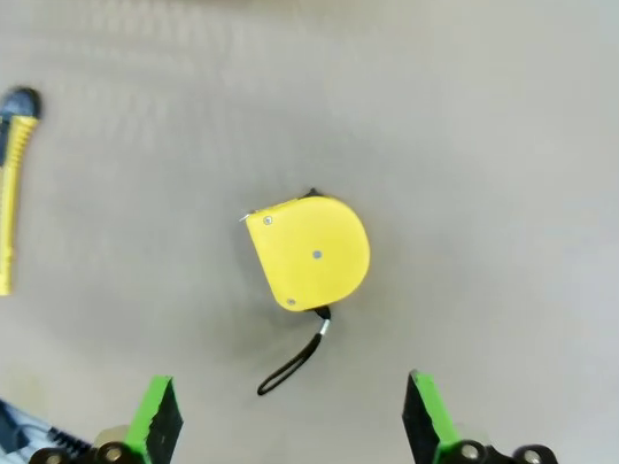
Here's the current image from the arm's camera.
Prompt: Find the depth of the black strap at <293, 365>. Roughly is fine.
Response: The black strap at <293, 365> sits about 25 cm away.

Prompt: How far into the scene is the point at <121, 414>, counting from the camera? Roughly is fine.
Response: That's 26 cm.

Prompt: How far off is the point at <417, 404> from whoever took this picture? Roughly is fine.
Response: It's 12 cm away.

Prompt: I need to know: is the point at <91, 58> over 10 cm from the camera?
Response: Yes

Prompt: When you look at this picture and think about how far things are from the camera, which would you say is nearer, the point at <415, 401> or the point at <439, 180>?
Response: The point at <415, 401> is closest.

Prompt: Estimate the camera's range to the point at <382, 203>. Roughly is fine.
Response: That's 23 cm.

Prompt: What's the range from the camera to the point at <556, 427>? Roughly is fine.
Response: Roughly 26 cm from the viewpoint.

